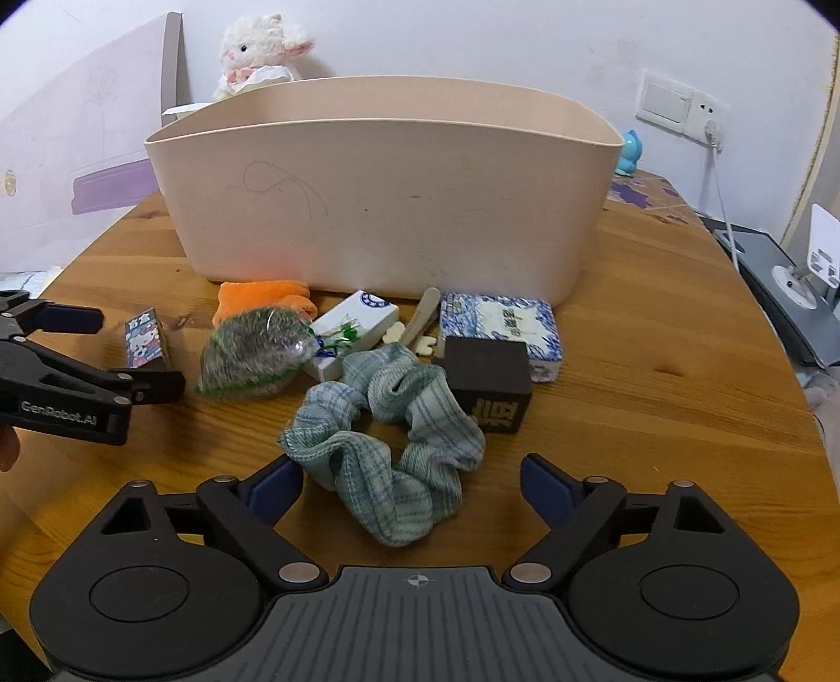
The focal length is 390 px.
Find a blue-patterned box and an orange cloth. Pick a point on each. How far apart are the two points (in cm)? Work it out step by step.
Blue-patterned box: pixel (498, 326), depth ≈ 19.5 cm
Orange cloth: pixel (261, 295), depth ≈ 20.7 cm
Offset in the image plane ≈ 13.0 cm
Depth offset = 20.7 − 19.5 = 1.2 cm
Distance = √(offset in the image plane² + depth offset²) = √(13.0² + 1.2²) = 13.1 cm
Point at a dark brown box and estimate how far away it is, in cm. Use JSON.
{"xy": [487, 383], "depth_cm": 15.9}
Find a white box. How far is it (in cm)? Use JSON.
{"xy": [373, 318], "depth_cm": 20.8}
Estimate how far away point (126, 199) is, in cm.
56.9
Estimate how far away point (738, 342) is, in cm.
23.0
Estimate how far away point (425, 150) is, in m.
0.151
